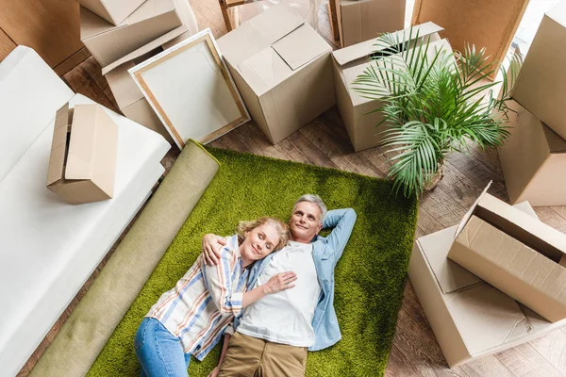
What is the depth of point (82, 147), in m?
1.687
